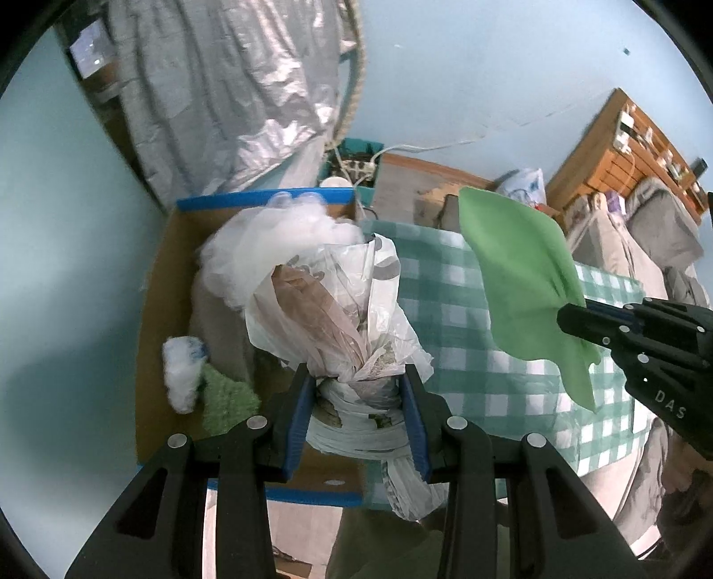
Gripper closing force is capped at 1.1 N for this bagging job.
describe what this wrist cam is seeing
A gripper holds a bunched-up plastic bag over an open cardboard box next to a green and white checked cloth, while another black arm holds a green cloth on the right.
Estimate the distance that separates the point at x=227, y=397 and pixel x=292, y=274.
8.2 inches
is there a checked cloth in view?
Yes, a green and white one.
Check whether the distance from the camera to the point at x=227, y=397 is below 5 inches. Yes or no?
No
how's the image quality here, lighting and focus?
Lighting is decent and most of the scene is reasonably sharp, with dark rounded corners from the wide lens.
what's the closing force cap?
1.1 N
